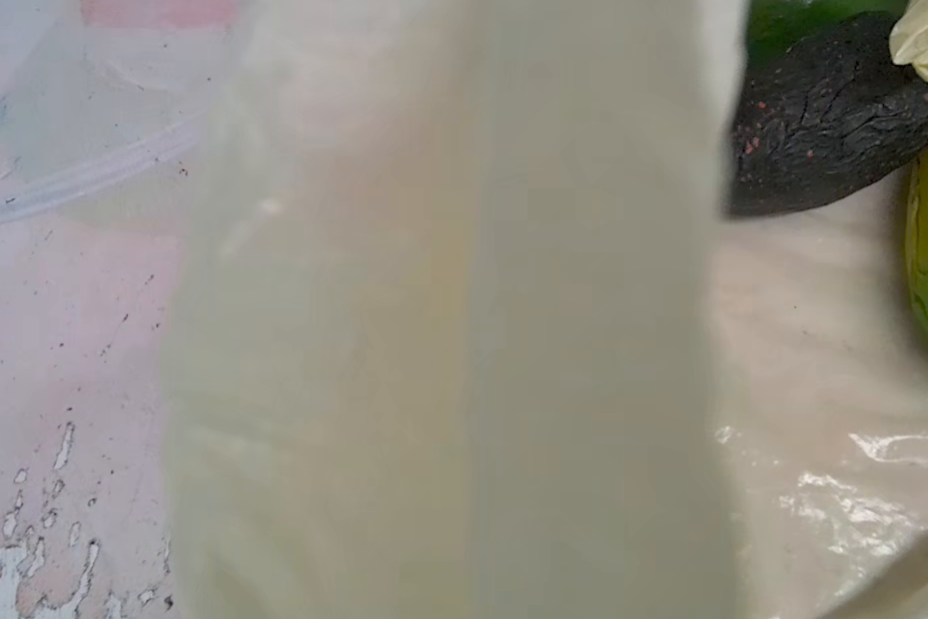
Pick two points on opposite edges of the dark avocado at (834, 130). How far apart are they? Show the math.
Actual size ≈ 4.7 cm
Edges: (791, 46), (863, 186)
Apparent size = sqrt((863 - 791)^2 + (186 - 46)^2) = 157 px
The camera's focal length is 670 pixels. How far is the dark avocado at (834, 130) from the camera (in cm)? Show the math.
Depth = focal length * actual size / apparent size = 670 * 4.7 / 157 = 20.1 cm
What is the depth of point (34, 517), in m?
0.231
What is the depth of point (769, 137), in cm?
20.6
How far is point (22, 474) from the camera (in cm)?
23.9
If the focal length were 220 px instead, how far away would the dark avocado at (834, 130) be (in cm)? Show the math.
Depth = focal length * actual size / apparent size = 220 * 4.7 / 157 = 6.6 cm
